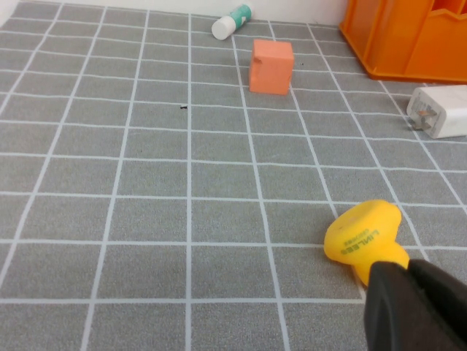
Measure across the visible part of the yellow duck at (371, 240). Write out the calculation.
Real span: about 4.0 cm
Endpoints: (330, 259), (397, 229)
Apparent span = sqrt((397 - 330)^2 + (259 - 229)^2) = 73 px
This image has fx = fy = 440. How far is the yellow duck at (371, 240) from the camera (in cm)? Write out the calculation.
Depth = focal length * real span / apparent span = 440 * 4.0 / 73 = 24.1 cm
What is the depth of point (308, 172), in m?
0.330
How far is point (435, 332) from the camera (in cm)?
7.8
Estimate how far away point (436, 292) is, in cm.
9.4
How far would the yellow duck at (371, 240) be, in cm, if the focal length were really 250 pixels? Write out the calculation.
Depth = focal length * real span / apparent span = 250 * 4.0 / 73 = 13.7 cm
